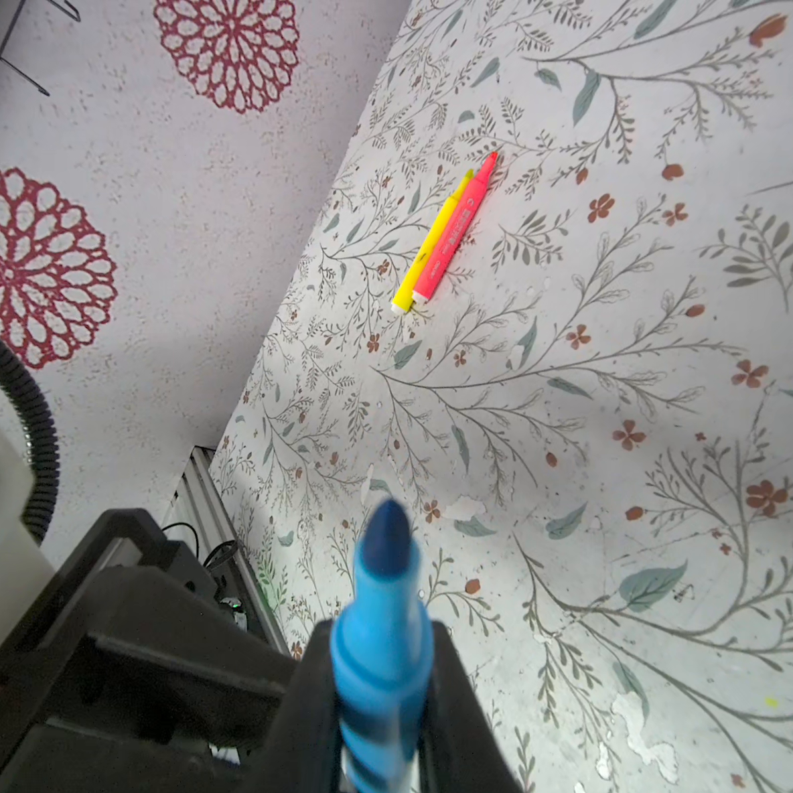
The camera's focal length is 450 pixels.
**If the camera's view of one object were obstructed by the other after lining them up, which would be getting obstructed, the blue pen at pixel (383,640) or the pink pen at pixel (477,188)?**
The pink pen.

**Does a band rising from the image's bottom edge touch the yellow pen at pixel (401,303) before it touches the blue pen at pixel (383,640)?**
No.

